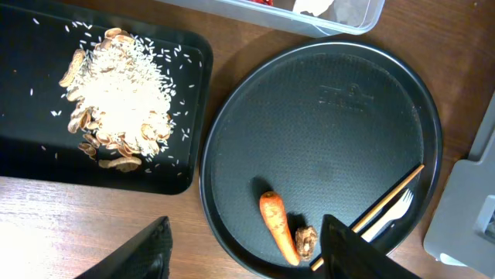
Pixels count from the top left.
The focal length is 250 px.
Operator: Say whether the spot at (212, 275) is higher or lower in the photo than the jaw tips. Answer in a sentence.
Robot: The spot at (212, 275) is lower in the photo.
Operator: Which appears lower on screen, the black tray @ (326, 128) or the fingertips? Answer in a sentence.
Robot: In the image, the fingertips appear lower than the black tray @ (326, 128).
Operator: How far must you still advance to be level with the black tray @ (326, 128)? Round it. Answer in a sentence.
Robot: The axial distance from the jaws to the black tray @ (326, 128) is 0.26 m.
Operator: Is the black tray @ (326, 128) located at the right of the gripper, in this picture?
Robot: yep
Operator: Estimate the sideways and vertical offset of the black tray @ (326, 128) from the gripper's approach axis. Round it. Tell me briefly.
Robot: Move 0.11 m to the right and 0.07 m down.
